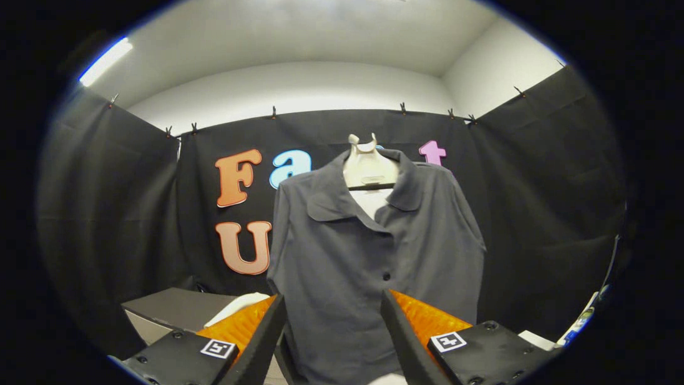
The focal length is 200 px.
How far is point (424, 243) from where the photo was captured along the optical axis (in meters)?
0.363

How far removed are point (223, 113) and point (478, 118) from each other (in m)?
1.955

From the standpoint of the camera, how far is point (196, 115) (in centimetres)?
129.4

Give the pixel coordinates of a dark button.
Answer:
(385,276)

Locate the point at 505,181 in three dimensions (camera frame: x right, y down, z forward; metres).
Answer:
(1.001, -0.110, 0.958)

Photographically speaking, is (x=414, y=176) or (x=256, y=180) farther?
(x=256, y=180)

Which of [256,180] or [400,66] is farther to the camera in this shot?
[400,66]

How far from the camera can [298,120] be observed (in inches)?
47.14

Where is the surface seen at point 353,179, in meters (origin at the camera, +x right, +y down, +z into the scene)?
(0.024, -0.032, 0.427)

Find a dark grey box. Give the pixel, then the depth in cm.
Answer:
(176, 307), 36.0 cm

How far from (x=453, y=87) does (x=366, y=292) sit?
252.3 cm

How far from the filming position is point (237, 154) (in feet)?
3.614

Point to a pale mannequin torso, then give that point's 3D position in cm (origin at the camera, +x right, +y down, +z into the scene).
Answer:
(367, 167), at (5.6, -6.3, 44.1)

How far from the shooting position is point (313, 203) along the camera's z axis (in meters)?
0.386

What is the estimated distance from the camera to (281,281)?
315mm

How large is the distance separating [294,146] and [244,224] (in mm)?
576

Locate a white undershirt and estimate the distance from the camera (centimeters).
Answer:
(373, 201), 39.3 centimeters

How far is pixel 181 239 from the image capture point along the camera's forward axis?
935 millimetres

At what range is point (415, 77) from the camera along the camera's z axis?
6.177 feet

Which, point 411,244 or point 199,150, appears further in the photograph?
point 199,150

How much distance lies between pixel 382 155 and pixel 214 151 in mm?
1118
